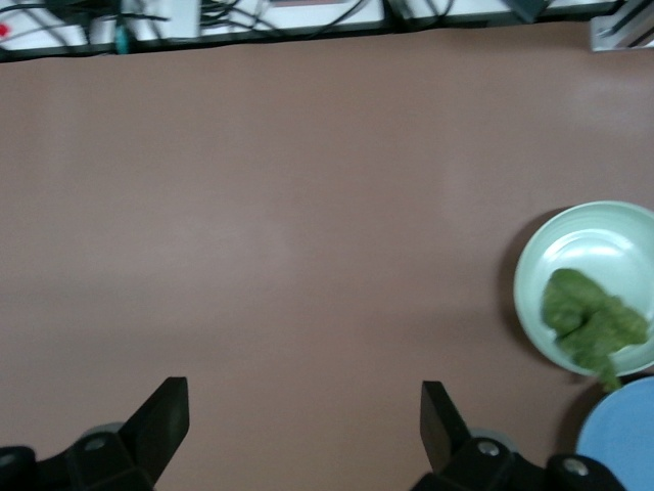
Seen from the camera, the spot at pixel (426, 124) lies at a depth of 49 centimeters.
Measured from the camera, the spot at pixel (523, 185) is 48 centimeters away.
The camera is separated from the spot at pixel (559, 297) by 46 centimeters.
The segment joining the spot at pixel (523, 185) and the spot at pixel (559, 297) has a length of 14 centimeters.
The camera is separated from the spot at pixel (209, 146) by 50 centimeters.
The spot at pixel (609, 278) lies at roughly 47 centimeters from the camera.
